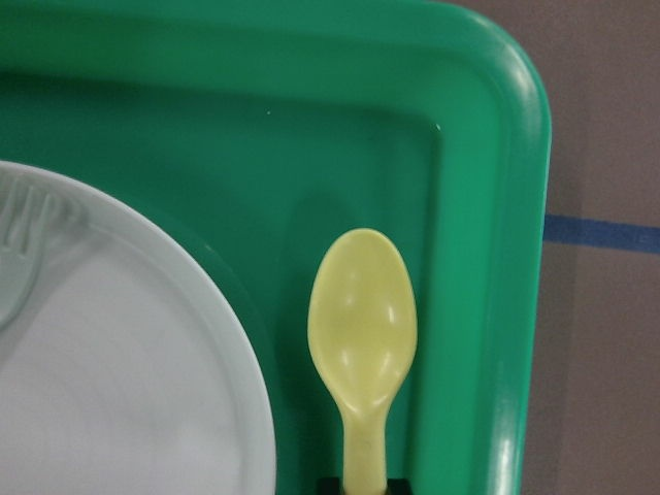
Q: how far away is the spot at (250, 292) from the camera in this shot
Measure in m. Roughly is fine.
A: 0.17
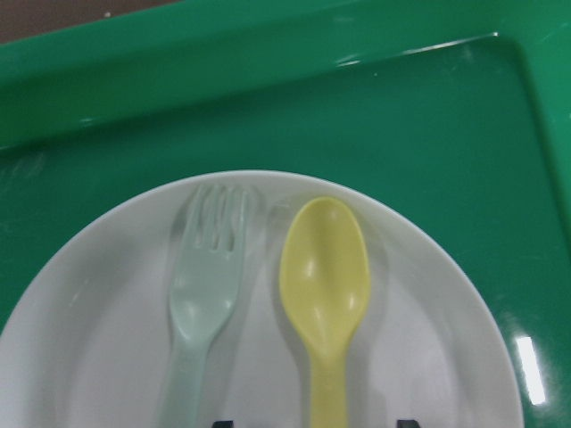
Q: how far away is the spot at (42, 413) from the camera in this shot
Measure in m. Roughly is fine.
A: 0.15
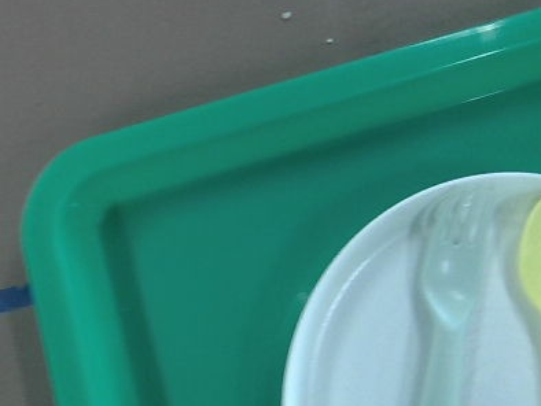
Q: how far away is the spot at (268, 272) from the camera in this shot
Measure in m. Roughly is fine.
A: 0.28
